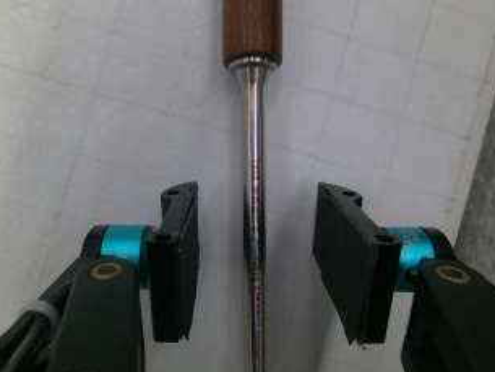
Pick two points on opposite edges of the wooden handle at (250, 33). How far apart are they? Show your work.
Physical size ≈ 1.6 cm
Endpoints: (224, 33), (281, 33)
Size in the image = 281 - 224 = 57 px
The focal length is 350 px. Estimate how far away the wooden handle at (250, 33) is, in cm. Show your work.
Depth = focal length * physical size / size in the image = 350 * 1.6 / 57 = 9.8 cm
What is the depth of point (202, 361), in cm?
11.1
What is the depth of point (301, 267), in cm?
11.2
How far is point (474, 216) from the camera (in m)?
0.162
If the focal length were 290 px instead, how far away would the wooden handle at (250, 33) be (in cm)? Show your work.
Depth = focal length * physical size / size in the image = 290 * 1.6 / 57 = 8.1 cm
